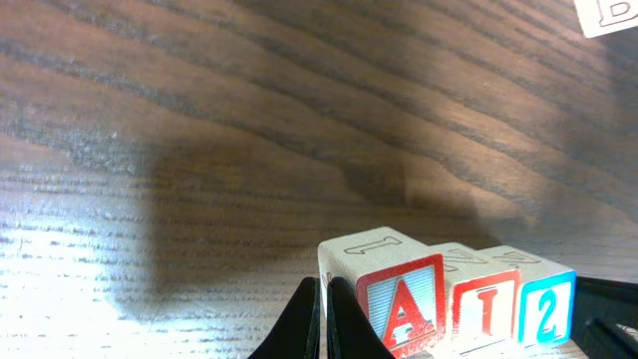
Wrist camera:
Prompt: Need the farther of the spot at 427,341 and the spot at 579,291 from the camera. Reply in plain English.
Response: Depth comparison of the spot at 427,341 and the spot at 579,291: the farther is the spot at 579,291.

Prompt: Compute the depth of the spot at 87,236 in camera coordinates. Reply in plain English.
Response: The range from the camera to the spot at 87,236 is 3 in.

Prompt: What is the distance between the camera and the spot at 148,128? Reply in plain English.
Response: The spot at 148,128 sits 4 in from the camera.

